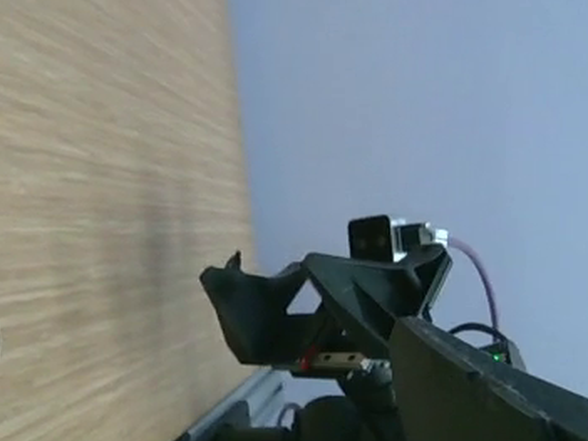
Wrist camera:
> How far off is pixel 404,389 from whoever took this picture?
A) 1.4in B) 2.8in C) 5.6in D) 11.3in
C
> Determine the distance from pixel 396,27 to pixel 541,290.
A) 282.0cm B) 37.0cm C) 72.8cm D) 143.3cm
B
